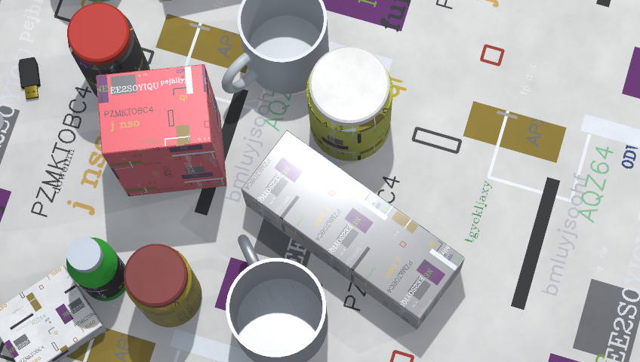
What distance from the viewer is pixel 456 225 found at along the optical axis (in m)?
1.500

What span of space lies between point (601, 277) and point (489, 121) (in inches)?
7.27

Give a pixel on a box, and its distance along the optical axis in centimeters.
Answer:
(161, 130), 136.0 centimeters

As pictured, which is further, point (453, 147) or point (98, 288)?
point (453, 147)

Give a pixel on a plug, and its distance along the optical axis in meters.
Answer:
(29,77), 1.538 meters

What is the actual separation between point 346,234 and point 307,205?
4.5cm

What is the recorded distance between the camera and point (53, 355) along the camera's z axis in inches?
57.14

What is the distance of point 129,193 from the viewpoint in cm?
150.3

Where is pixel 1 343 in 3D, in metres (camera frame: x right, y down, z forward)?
(-0.301, 0.154, 1.484)

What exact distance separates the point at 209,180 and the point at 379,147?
166 mm

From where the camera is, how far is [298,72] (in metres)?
1.477

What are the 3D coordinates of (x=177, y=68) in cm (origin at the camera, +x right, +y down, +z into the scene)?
(-12.5, -9.9, 137.3)

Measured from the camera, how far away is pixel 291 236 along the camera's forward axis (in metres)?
1.489

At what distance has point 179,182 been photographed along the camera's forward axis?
148.3 centimetres

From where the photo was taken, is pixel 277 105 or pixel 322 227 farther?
pixel 277 105

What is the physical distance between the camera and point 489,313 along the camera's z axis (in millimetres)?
1479

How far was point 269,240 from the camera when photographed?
4.925ft

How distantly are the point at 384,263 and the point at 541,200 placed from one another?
183 mm
